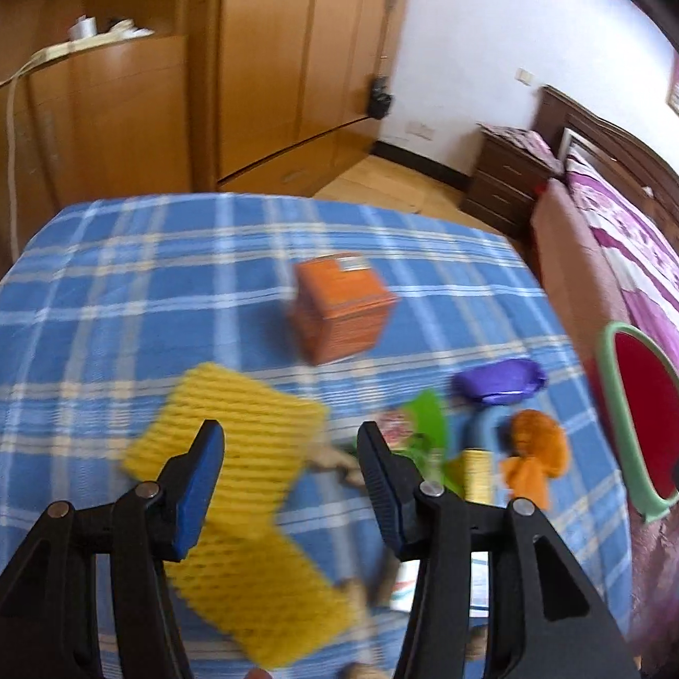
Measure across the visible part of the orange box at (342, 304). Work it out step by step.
Actual size: about 6.2 cm
Opposite edges: (326, 256), (358, 353)
Size in the image = sqrt((358 - 326)^2 + (353 - 256)^2) = 102 px
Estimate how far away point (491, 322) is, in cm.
24.3
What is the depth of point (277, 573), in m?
0.12
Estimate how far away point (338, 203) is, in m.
0.32
